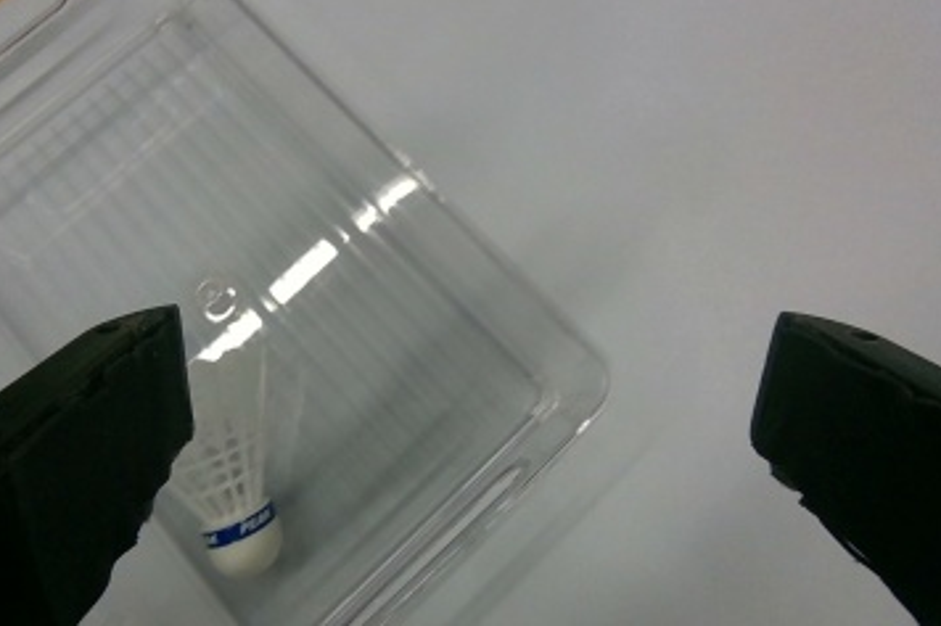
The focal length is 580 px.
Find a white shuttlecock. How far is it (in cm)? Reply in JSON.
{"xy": [218, 482], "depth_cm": 22.3}
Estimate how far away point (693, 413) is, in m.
0.23
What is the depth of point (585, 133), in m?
0.25
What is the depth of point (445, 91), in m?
0.26
